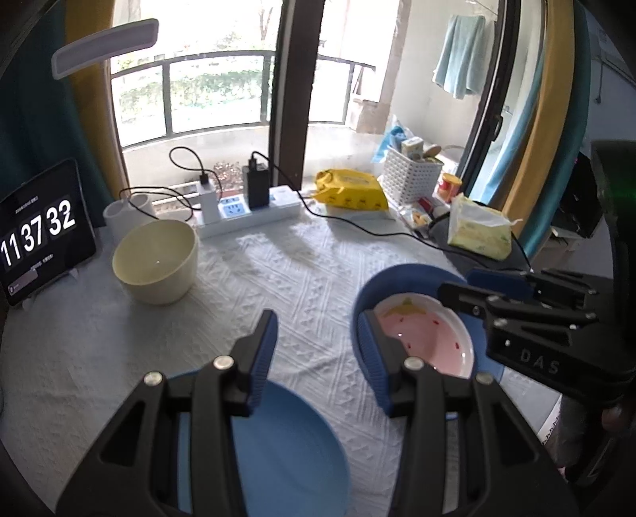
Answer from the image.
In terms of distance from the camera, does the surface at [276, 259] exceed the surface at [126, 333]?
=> Yes
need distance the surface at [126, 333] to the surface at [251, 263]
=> 20.4 cm
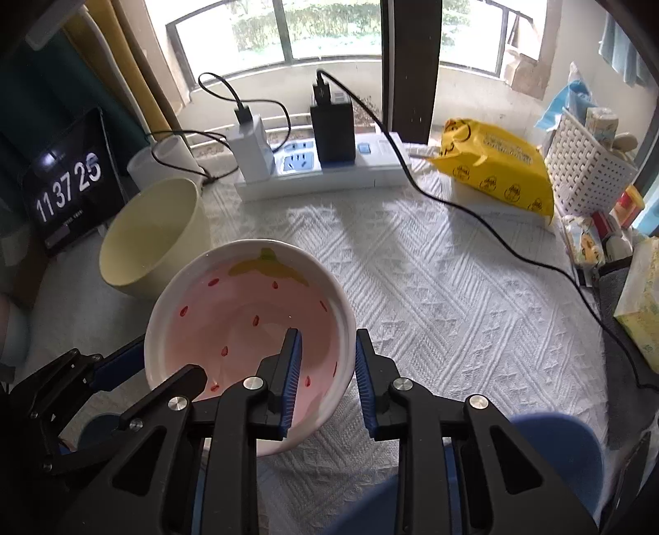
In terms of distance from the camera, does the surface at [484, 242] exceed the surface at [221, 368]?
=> Yes
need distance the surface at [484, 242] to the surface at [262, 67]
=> 184.2 cm
